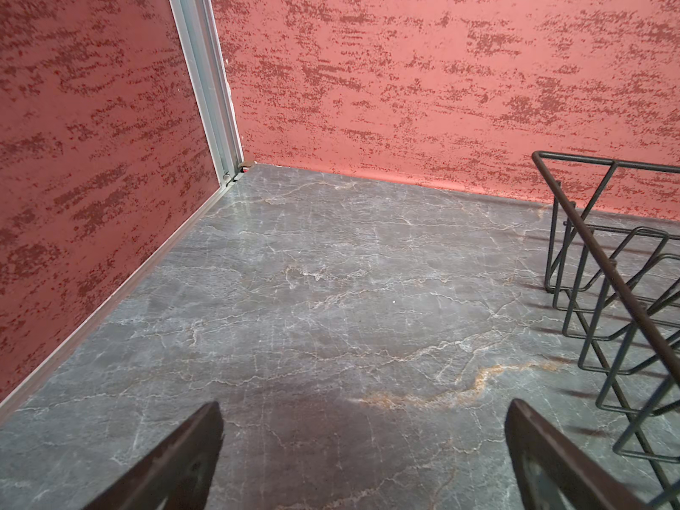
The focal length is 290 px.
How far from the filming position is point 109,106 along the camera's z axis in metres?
0.30

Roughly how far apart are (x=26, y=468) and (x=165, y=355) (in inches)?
3.15

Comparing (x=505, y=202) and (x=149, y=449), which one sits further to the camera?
(x=505, y=202)

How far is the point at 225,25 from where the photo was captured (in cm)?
37.7

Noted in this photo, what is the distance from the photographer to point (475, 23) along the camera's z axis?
309mm

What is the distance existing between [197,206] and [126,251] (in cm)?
12.7

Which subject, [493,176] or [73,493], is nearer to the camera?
[73,493]

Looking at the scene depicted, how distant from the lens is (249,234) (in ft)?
1.08

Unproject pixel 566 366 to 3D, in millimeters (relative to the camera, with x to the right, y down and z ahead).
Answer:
(179, 82, 212)

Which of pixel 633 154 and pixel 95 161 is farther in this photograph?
pixel 633 154

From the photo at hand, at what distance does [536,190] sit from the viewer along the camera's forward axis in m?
0.41

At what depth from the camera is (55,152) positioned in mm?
263

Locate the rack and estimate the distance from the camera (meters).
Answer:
[621, 282], 0.121 meters

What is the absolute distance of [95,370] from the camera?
8.64 inches

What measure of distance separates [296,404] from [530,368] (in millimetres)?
179

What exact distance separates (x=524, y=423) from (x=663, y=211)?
20.91 inches

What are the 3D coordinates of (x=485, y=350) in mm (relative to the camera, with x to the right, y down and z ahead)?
(118, 73, 224)

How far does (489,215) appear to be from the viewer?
0.36 m
